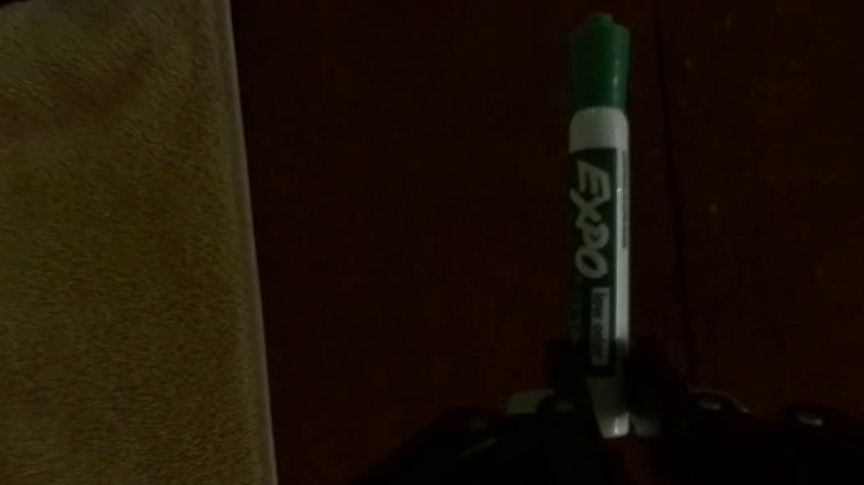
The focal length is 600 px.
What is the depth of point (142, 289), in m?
0.261
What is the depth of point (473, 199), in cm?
23.0
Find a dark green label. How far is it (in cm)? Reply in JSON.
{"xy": [596, 179], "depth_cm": 16.0}
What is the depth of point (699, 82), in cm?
20.6
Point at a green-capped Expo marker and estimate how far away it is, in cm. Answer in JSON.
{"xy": [601, 38], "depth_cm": 16.0}
